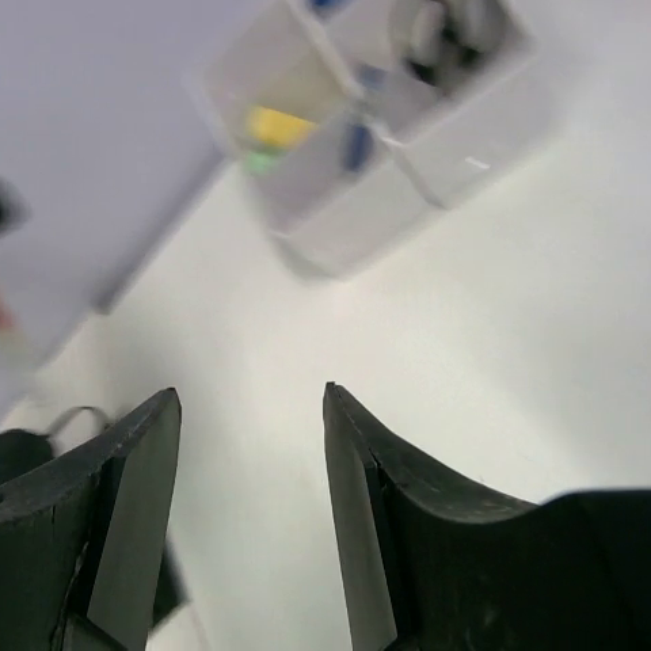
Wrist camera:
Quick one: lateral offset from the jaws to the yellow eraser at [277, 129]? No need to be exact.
1 centimetre right
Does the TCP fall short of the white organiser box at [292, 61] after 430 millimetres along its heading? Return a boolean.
False
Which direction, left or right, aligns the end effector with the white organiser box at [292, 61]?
Right
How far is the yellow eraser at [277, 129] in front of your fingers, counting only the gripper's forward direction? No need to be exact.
26 centimetres
